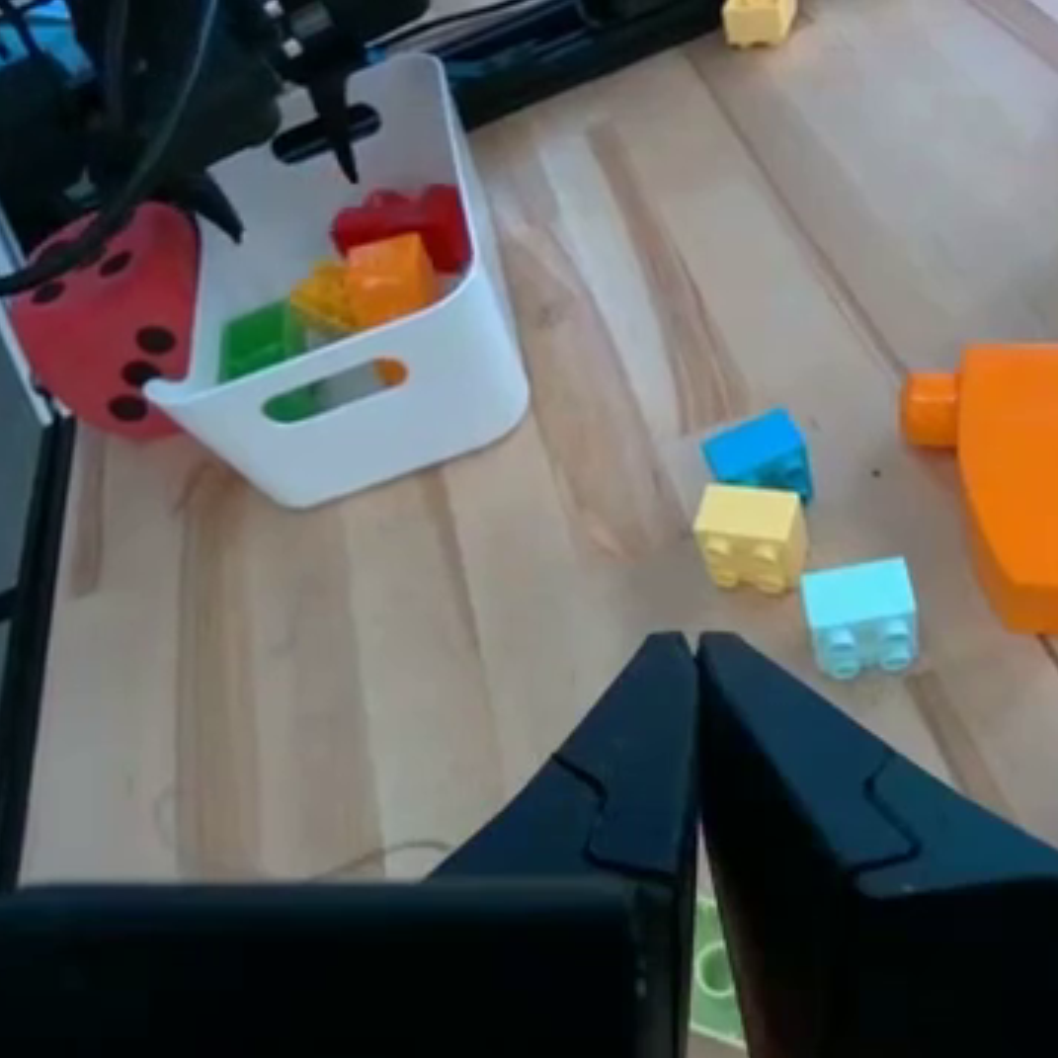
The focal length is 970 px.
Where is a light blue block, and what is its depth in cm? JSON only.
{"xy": [854, 600], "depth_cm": 28.9}
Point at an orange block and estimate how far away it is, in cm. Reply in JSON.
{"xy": [1000, 410], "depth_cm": 31.3}
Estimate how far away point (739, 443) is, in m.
0.334
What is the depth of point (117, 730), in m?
0.374
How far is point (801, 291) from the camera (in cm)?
41.2
